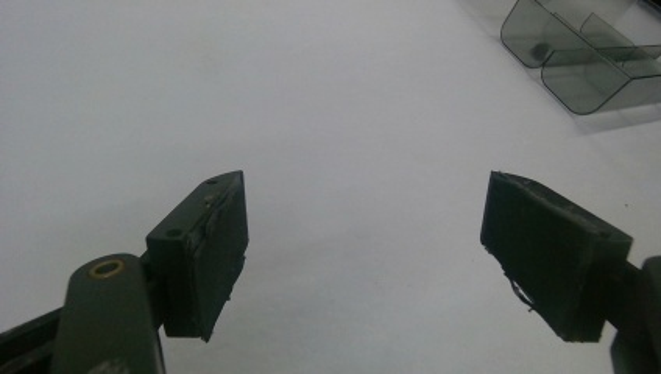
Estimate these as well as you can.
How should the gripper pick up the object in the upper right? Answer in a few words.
Gently, by one thin wall.
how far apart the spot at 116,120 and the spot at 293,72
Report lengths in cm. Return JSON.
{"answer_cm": 11.5}
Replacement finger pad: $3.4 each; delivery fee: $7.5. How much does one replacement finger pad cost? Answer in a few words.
$3.4 each
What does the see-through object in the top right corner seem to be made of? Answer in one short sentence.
It seems to be made of clear, grey-tinted plastic.
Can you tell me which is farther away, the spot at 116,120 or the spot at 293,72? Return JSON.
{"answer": "spot at 293,72"}
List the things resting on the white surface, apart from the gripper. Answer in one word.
Container
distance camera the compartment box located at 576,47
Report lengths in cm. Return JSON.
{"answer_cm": 26.7}
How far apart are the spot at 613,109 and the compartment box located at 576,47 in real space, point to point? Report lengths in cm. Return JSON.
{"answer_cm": 6.4}
